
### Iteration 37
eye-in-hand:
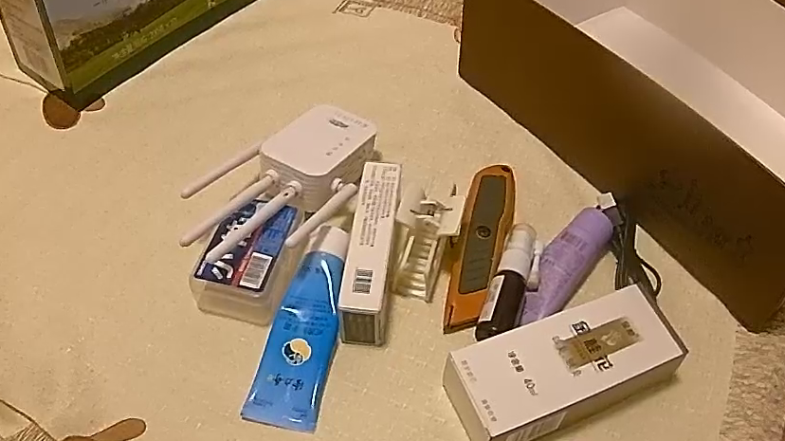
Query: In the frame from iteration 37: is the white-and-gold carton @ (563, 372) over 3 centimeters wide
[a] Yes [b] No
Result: [a] Yes

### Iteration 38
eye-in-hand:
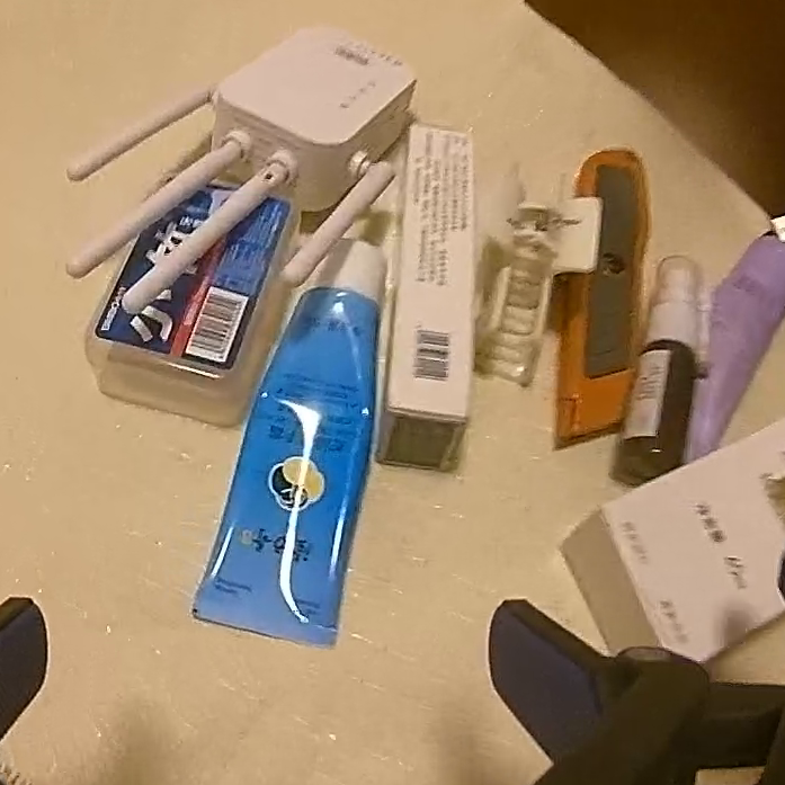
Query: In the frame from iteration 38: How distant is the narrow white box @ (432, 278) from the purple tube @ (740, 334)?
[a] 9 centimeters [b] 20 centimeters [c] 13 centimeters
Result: [c] 13 centimeters
